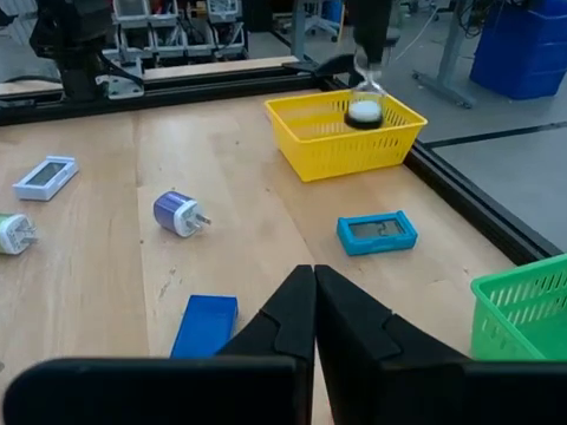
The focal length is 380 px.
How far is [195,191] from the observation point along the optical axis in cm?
40.3

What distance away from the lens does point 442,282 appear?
0.309 metres

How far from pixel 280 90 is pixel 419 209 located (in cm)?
33.9

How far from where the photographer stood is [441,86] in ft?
8.897

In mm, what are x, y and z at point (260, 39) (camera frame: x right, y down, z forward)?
(-211, -1572, 3476)

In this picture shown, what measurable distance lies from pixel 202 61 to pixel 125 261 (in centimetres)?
187.4

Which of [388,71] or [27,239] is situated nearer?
[27,239]

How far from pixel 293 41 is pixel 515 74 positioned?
1507 millimetres

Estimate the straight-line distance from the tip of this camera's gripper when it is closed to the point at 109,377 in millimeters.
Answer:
79

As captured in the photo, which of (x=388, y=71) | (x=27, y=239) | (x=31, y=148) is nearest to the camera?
(x=27, y=239)

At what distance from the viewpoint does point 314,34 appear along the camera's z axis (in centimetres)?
364.5

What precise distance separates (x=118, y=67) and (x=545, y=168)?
210.4 centimetres

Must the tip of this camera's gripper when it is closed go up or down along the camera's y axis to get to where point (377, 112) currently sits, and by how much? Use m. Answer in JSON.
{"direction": "up", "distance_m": 0.131}

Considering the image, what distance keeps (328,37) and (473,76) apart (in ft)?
4.491

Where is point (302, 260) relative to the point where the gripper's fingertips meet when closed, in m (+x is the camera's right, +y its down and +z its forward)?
(0.008, 0.022, 0.218)

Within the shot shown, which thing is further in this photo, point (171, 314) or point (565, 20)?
point (565, 20)

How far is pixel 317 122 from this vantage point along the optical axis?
48.5cm

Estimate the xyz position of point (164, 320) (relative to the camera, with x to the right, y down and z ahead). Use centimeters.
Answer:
(-8.6, 7.9, 27.6)

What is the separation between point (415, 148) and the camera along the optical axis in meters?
0.441

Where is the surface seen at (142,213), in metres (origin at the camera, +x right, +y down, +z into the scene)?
(-0.139, 0.001, 0.373)

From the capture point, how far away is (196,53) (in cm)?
196.0

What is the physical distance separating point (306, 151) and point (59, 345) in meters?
0.269

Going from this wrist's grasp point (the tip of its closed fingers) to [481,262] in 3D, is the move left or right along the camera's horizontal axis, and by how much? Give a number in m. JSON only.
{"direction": "right", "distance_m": 0.159}

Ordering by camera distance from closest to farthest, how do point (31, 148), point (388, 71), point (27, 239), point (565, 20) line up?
1. point (27, 239)
2. point (31, 148)
3. point (565, 20)
4. point (388, 71)

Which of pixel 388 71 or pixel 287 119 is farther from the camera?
pixel 388 71

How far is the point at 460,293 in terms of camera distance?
0.300m

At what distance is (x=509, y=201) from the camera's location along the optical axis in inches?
68.65
